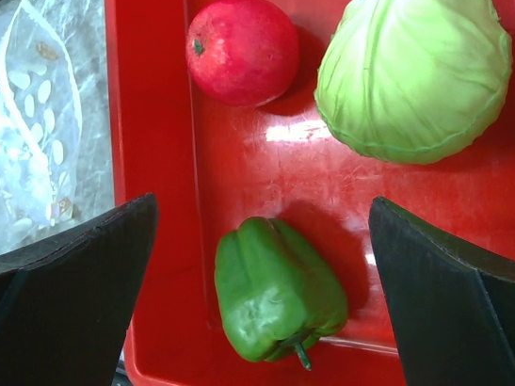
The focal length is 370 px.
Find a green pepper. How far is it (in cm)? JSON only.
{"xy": [281, 297], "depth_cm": 21.4}
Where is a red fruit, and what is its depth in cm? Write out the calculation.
Pixel: (242, 54)
Endpoints: (185, 50), (297, 50)
Size in pixels = 297 - 185 = 112 px
Actual size: about 7.7 cm
Distance = focal length * actual size / size in pixels = 370 * 7.7 / 112 = 25.4 cm
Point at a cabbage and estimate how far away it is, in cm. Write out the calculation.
Pixel: (415, 68)
Endpoints: (328, 46), (504, 98)
Size in pixels = sqrt((504 - 328)^2 + (98 - 46)^2) = 184 px
Actual size: about 8.9 cm
Distance = focal length * actual size / size in pixels = 370 * 8.9 / 184 = 17.9 cm
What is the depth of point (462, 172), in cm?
22.7
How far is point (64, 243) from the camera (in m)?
0.093
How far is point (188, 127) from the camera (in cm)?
33.1
